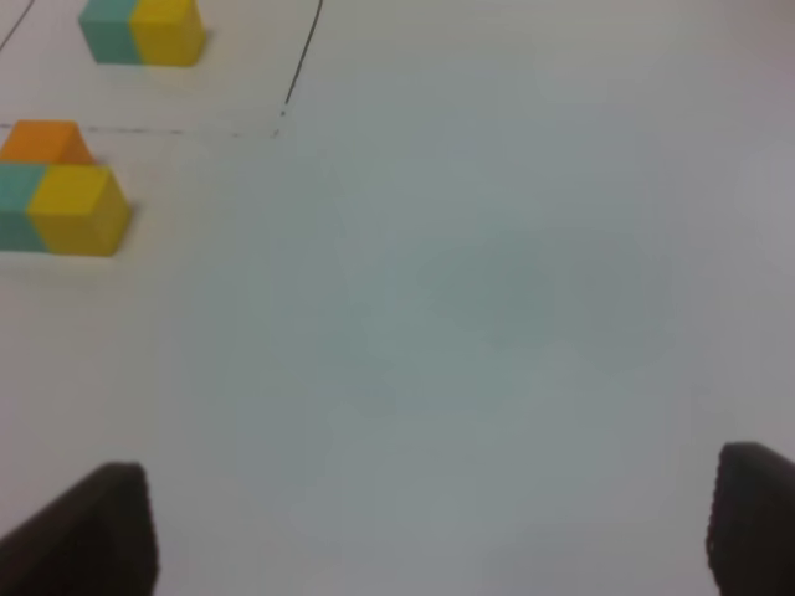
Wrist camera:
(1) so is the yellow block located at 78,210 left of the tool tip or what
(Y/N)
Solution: Y
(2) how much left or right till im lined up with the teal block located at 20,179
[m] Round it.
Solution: About 0.21 m left.
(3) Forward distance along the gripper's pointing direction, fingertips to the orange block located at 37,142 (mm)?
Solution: It's 345 mm.
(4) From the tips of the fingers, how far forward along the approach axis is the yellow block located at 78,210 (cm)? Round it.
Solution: 29 cm in the pointing direction.
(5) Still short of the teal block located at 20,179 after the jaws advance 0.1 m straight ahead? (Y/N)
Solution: Y
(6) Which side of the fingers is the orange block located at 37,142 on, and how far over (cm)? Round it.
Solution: About 21 cm left, I think.
